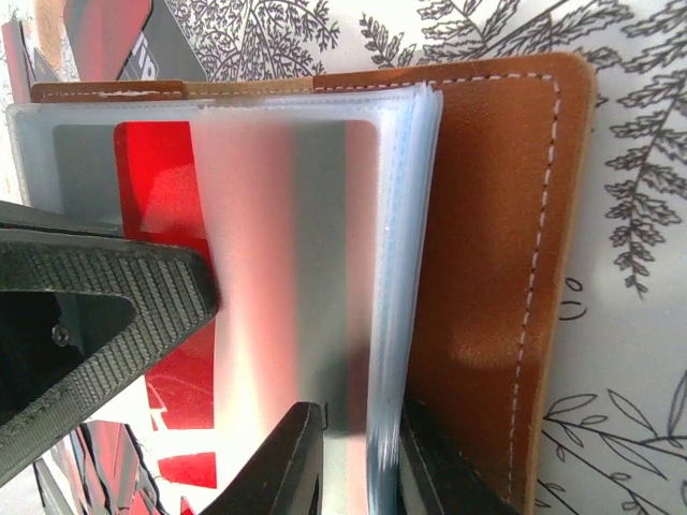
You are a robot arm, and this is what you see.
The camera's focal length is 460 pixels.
whether pixel [612, 84] is farther from the viewer than pixel [319, 358] No.
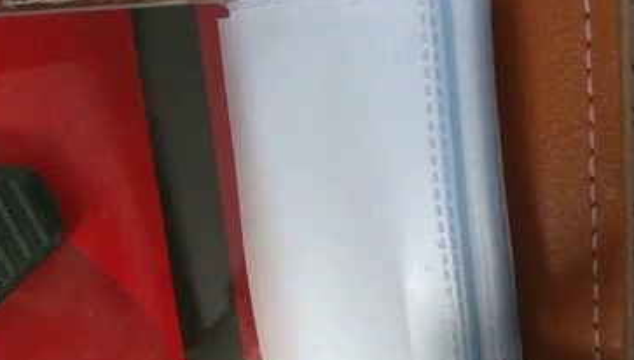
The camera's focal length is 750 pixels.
whether pixel [182, 259] is farther from the viewer than pixel [460, 96] Yes.
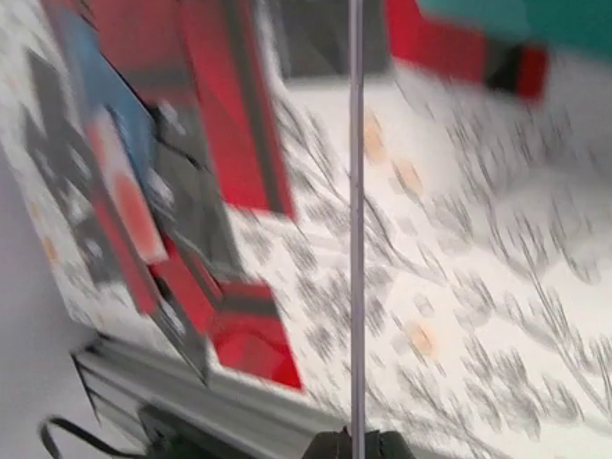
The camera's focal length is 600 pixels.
whether pixel [321, 165] is farther from the viewer than pixel [541, 108] Yes.
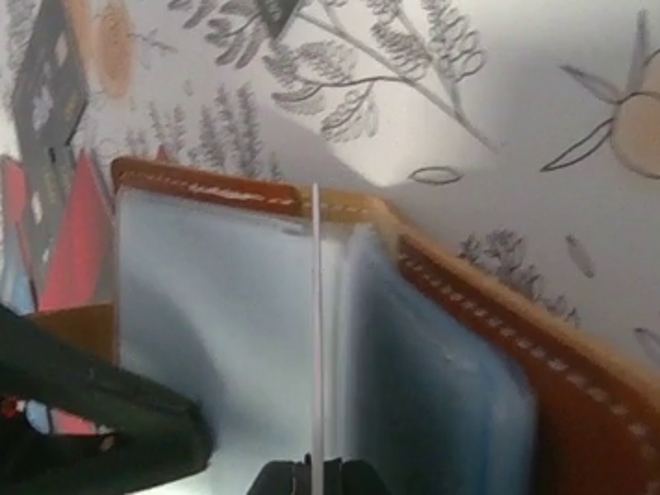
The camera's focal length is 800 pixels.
whether pixel [182, 152] is farther from the viewer than pixel [245, 462] Yes.
